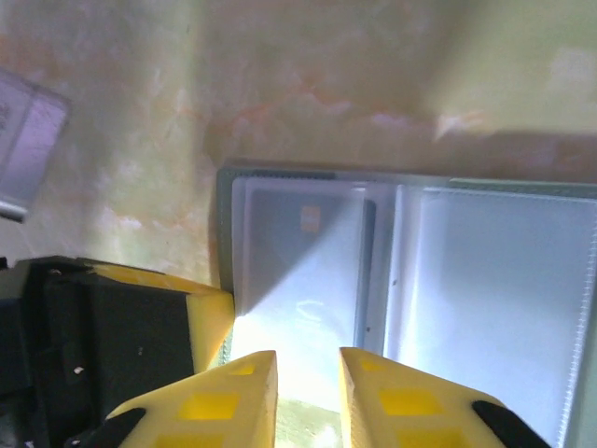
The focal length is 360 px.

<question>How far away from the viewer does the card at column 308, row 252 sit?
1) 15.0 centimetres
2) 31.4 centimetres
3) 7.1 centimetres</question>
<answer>1</answer>
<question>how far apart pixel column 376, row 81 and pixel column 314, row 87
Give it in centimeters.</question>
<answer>2.6 centimetres.</answer>
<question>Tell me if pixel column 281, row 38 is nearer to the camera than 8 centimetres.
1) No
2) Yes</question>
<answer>1</answer>
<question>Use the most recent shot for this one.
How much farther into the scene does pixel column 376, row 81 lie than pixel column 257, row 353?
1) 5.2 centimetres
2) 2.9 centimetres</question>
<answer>1</answer>
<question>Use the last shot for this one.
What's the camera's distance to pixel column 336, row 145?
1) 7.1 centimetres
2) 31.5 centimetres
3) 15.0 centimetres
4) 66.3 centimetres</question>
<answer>3</answer>
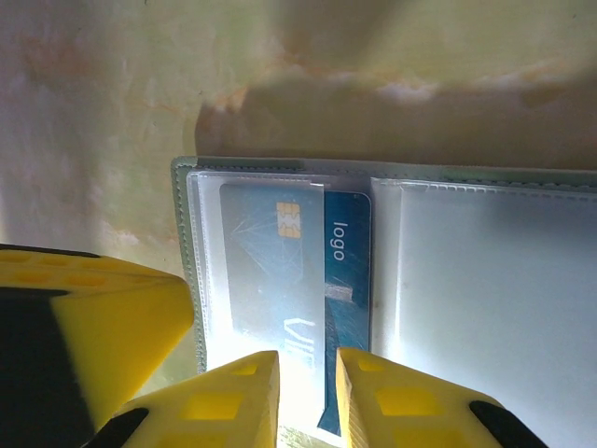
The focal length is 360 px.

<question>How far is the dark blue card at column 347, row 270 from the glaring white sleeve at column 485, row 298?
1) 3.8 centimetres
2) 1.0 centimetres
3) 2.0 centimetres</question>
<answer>1</answer>
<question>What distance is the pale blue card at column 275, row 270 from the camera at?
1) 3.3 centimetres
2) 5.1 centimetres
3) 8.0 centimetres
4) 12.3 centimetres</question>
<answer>4</answer>
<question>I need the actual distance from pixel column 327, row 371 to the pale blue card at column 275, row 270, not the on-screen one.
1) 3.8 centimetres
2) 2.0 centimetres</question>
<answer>1</answer>
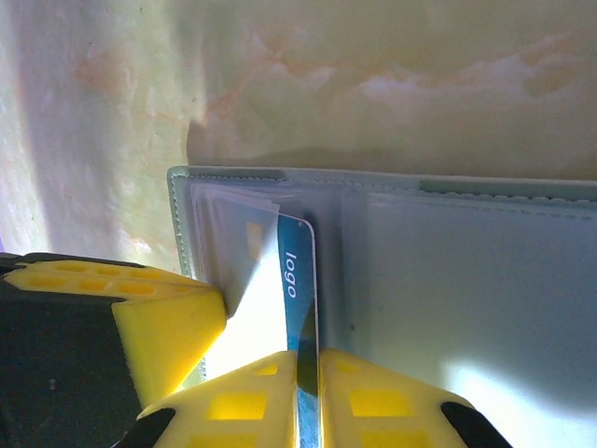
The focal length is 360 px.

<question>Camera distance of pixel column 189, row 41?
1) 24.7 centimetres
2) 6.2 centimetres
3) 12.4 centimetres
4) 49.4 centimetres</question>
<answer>3</answer>
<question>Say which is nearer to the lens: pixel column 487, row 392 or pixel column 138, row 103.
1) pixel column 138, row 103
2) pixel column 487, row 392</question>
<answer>2</answer>
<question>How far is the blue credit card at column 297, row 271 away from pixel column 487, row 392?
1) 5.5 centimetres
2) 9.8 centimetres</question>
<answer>1</answer>
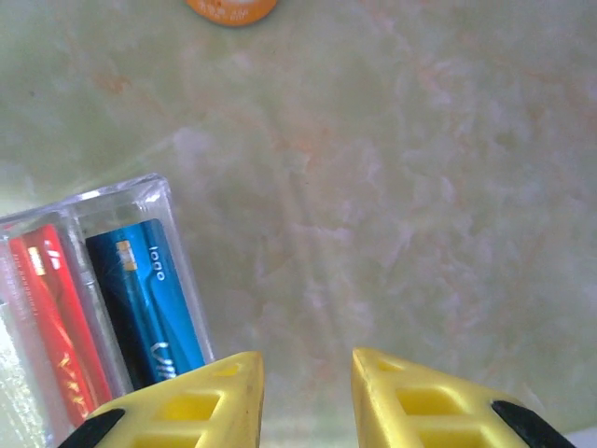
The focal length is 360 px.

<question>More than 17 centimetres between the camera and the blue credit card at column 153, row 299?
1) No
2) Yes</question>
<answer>1</answer>
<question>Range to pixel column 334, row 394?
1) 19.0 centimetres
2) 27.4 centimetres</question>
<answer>1</answer>
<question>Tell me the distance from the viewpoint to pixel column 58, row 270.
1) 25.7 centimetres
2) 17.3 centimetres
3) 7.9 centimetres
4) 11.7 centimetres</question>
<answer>4</answer>
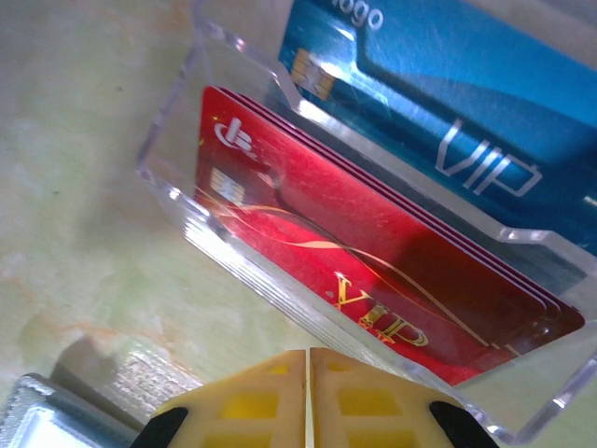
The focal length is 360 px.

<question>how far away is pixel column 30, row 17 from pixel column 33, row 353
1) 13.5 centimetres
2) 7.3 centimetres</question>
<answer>1</answer>
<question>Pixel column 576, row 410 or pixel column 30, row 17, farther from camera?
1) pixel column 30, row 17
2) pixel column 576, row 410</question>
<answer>1</answer>
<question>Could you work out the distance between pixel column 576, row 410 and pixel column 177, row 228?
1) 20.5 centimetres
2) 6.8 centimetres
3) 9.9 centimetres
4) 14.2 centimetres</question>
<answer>4</answer>
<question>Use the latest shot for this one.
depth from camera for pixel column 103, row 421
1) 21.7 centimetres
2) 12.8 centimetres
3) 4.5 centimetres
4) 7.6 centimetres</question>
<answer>2</answer>
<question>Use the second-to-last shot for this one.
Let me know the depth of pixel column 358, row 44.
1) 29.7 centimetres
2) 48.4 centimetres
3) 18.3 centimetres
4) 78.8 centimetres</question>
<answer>3</answer>
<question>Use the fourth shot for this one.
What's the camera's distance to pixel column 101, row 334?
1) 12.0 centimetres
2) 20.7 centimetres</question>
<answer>1</answer>
